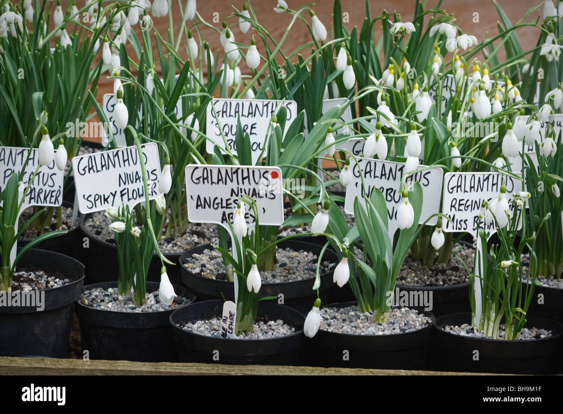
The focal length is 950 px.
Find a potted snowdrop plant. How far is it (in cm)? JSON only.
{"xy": [132, 291], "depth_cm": 79.8}
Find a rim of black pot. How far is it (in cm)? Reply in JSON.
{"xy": [277, 283], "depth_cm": 76.7}
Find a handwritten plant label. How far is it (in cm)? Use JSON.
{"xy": [391, 187], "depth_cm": 76.2}
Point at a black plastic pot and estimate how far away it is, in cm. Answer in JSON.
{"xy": [287, 289], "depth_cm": 77.0}
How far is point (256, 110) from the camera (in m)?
0.857
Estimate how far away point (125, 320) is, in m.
0.736
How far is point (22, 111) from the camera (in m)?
0.869
